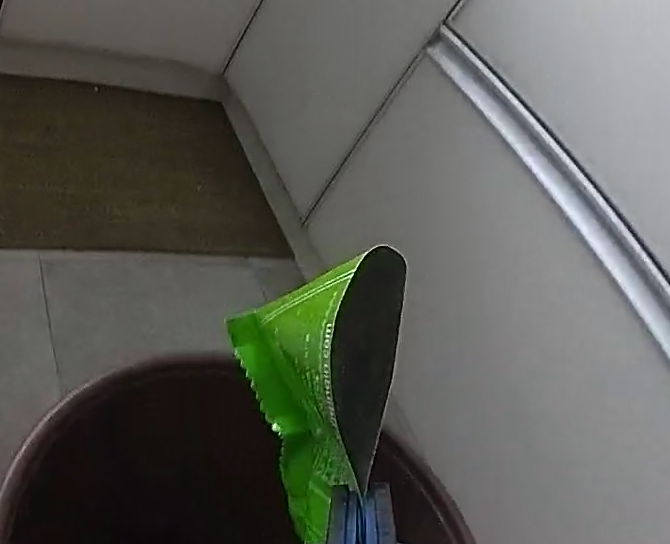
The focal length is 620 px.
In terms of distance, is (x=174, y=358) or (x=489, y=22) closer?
(x=174, y=358)

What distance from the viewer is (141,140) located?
0.91 metres

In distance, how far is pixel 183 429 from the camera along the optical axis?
0.33m

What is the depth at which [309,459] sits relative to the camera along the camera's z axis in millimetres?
124

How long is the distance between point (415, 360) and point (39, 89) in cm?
71.2

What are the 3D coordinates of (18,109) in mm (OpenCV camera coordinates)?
(-468, -254, 811)

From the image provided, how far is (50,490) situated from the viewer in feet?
0.84

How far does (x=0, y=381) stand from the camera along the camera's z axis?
53.5cm

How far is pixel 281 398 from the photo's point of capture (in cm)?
12.8

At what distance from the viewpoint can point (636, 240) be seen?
0.45 metres

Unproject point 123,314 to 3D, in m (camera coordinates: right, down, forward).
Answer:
(-0.240, 0.044, 0.671)

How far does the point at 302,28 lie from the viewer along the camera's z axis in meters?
0.83

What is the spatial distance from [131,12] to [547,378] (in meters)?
0.78

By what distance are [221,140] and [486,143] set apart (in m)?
0.56

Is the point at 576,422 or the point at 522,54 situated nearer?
the point at 576,422

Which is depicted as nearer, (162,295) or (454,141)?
(454,141)

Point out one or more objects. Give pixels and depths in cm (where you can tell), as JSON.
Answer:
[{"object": "green wrapper", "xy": [317, 383]}, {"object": "brown bin", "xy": [212, 493], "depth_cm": 38.1}]

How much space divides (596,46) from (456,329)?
0.30 metres
